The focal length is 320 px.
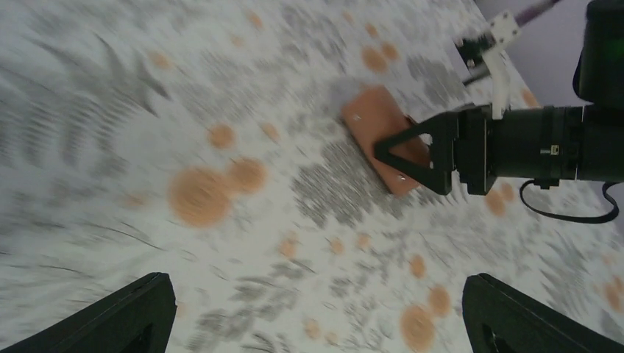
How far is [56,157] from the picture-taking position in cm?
20.4

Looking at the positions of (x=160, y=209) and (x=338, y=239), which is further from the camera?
(x=338, y=239)

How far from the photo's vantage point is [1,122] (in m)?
0.197

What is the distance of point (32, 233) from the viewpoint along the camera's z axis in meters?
0.184

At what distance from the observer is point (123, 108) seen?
23.5 cm

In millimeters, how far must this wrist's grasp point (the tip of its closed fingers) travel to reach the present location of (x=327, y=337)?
173

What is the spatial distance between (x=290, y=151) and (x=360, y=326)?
0.160 meters

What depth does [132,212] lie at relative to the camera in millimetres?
212

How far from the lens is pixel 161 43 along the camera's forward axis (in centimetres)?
26.9

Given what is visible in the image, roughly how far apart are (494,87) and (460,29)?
37.4cm

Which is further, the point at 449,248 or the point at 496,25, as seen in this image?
the point at 449,248

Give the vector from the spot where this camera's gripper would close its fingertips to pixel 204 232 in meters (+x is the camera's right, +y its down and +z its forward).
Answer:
(-0.080, 0.007, 0.135)

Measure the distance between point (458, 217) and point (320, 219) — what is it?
184 mm

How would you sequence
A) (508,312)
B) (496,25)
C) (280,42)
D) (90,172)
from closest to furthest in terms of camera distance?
(508,312) < (90,172) < (496,25) < (280,42)

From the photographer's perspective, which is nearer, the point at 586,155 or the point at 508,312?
the point at 508,312

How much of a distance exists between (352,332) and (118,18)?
0.319 m

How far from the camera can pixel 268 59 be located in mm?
319

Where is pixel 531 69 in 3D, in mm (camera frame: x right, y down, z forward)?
(444, -216, 641)

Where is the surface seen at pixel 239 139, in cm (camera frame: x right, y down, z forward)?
(-6.3, -3.1, 27.1)

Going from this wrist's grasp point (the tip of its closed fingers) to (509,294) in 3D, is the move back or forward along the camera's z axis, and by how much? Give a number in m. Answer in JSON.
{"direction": "back", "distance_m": 0.017}

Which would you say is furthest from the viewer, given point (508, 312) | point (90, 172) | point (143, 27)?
point (143, 27)

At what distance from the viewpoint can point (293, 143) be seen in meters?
0.295

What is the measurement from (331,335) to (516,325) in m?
0.199

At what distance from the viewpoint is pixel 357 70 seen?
37.8 cm

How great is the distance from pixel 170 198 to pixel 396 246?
0.679 feet

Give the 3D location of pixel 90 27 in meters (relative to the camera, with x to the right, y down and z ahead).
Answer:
(-0.173, -0.115, 0.245)

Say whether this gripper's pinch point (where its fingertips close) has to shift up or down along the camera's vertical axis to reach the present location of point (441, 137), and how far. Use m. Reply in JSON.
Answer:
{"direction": "up", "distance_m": 0.064}
